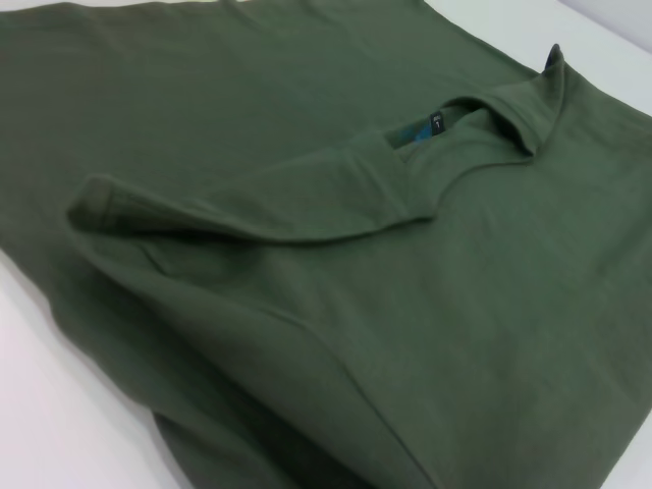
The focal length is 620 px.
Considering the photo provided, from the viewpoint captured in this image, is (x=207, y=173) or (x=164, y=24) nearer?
(x=207, y=173)

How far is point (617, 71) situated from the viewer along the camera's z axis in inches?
27.76

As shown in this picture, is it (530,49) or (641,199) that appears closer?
(641,199)

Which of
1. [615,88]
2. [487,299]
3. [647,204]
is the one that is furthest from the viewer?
[615,88]

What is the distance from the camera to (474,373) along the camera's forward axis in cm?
33.4

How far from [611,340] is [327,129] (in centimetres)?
23.5

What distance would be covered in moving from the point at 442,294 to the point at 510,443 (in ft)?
0.31

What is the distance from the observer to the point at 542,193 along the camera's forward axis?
1.545 feet

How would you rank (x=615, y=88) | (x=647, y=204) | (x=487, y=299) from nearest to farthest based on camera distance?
(x=487, y=299), (x=647, y=204), (x=615, y=88)

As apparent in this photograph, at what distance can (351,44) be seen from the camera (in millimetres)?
555

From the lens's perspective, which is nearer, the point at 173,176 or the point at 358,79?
the point at 173,176

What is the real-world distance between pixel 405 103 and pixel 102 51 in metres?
0.23

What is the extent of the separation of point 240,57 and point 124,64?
0.09m

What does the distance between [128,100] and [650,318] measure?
369 mm

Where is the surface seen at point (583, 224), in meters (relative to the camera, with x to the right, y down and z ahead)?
(0.192, -0.017, 0.454)

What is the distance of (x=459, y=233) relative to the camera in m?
0.41

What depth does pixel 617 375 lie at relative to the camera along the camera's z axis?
1.182 ft

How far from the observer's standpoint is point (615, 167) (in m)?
0.52

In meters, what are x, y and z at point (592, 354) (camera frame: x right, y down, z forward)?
(0.160, 0.062, 0.366)

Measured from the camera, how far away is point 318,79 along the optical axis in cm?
49.4

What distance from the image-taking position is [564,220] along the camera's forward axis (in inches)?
17.80

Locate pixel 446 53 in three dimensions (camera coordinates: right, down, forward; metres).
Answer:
(0.122, -0.186, 0.596)

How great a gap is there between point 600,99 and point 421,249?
30.8 cm
